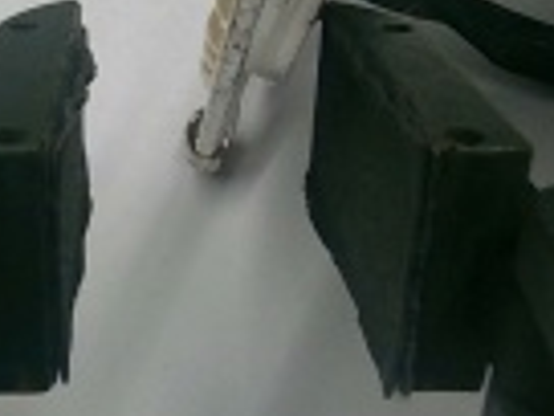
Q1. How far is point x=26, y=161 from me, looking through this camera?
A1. Approximately 7.7 centimetres

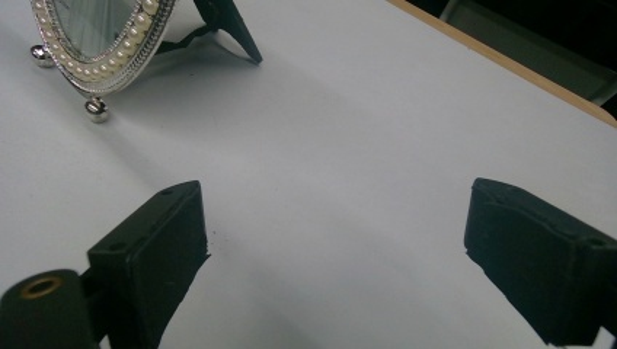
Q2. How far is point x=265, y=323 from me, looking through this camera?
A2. Approximately 13.3 centimetres

